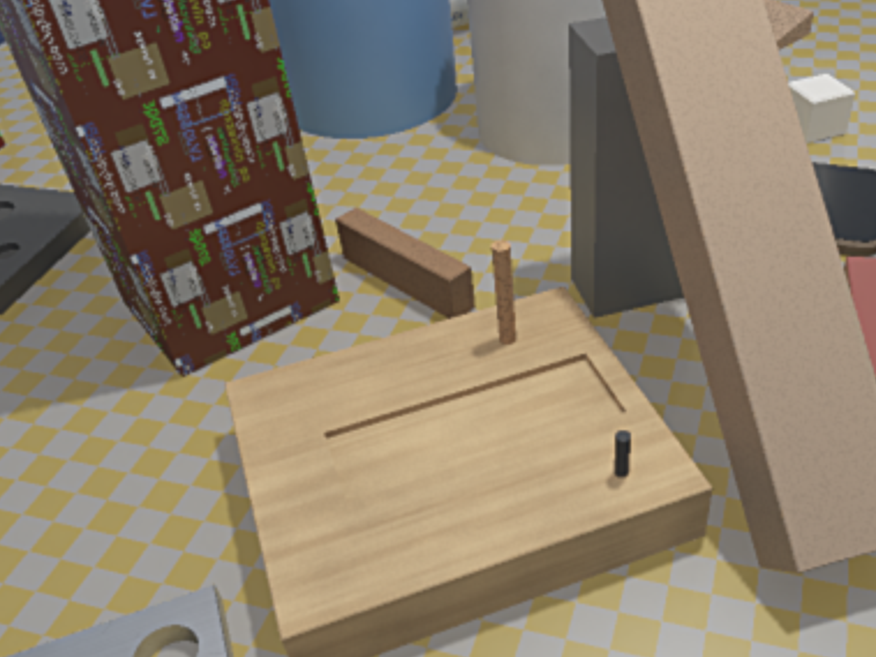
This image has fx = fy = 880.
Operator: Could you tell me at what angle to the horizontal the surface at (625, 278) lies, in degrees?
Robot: 90
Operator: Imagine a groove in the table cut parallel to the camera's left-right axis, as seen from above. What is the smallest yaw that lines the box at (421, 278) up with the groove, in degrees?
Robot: 46
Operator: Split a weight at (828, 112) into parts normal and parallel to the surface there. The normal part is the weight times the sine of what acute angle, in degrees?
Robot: 1
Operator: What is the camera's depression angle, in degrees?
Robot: 39
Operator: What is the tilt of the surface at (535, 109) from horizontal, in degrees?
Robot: 90
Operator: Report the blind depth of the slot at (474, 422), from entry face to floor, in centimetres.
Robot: 0.3
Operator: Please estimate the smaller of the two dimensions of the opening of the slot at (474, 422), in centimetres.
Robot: 3.5
